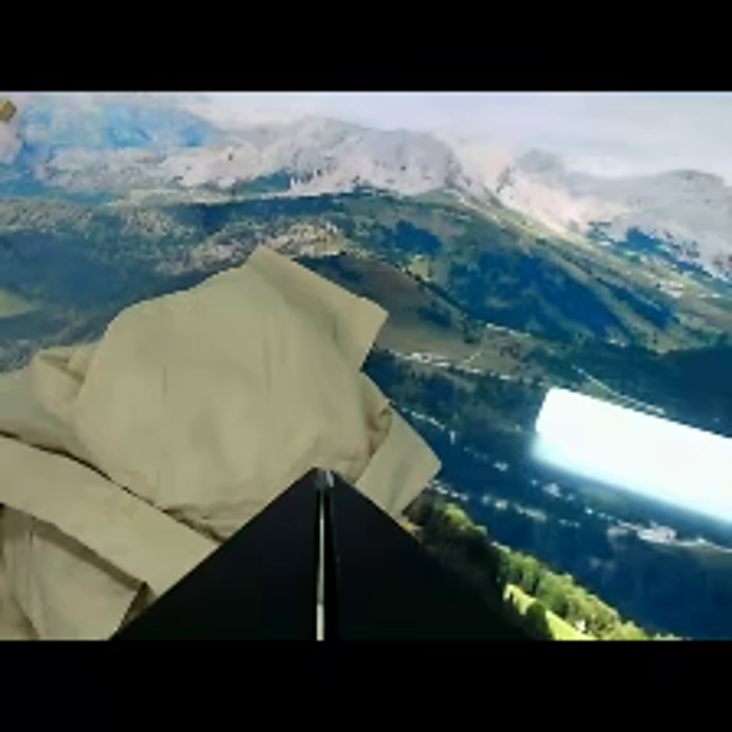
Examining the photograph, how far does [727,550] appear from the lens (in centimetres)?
47.0

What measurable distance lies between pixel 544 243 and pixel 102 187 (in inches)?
16.79

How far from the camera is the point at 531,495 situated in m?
0.512

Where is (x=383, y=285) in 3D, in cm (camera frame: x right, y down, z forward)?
(5.5, -9.9, 61.6)

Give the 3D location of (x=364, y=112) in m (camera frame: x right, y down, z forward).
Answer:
(0.044, -0.274, 0.700)

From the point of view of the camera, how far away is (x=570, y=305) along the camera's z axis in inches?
22.43

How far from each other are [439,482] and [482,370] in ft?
0.311

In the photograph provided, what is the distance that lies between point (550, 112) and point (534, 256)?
5.82 inches

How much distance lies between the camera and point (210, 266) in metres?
0.669

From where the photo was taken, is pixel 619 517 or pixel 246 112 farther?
pixel 246 112

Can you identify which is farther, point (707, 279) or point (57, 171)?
point (57, 171)

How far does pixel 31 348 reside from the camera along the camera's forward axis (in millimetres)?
672

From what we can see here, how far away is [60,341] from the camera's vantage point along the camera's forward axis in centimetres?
66.8

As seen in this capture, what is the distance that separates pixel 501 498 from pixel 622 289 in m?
0.190

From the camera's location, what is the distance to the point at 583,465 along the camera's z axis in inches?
20.26

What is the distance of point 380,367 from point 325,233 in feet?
0.478

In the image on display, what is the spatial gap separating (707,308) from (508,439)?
0.570ft

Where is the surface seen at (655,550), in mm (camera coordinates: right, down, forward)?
(215, 92, 479)

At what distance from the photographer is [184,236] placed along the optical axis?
690 mm

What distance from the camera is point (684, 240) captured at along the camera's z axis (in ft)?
1.868
